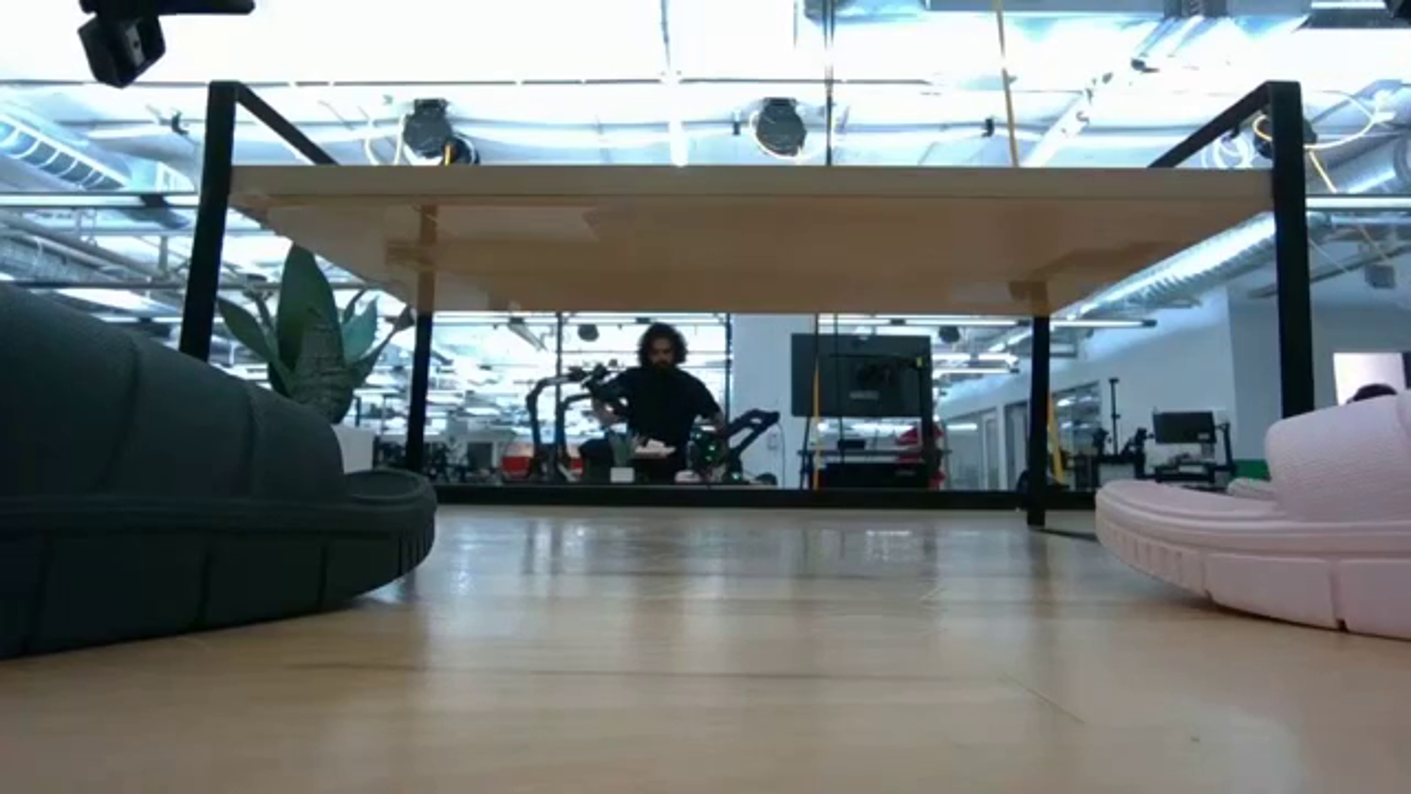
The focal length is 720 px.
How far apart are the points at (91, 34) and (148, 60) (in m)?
0.042
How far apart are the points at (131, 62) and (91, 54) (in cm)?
2.7
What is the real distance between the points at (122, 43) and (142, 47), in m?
0.011
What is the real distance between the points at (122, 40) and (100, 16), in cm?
2.1
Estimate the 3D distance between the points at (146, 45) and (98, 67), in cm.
4.3
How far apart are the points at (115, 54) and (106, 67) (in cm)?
1.6
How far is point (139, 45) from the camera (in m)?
0.482
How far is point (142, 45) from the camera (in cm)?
48.4
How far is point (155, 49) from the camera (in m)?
0.493
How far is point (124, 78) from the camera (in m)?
0.470
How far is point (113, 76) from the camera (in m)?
0.468
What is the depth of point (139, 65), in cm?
48.3
